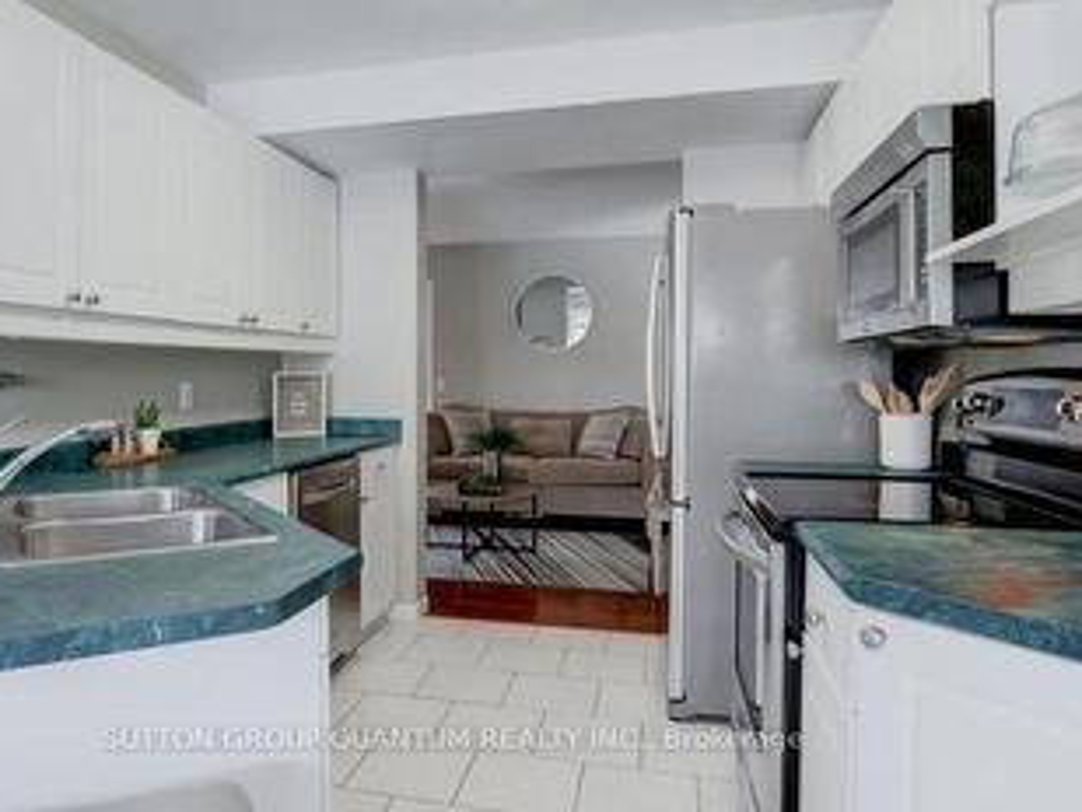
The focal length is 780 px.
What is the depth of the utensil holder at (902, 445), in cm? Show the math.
Edges: (906, 413), (906, 471)
Actual size ~ 17.1 cm
Size in the image = 471 - 413 = 58 px
Depth = focal length * actual size / size in the image = 780 * 17.1 / 58 = 230.0 cm
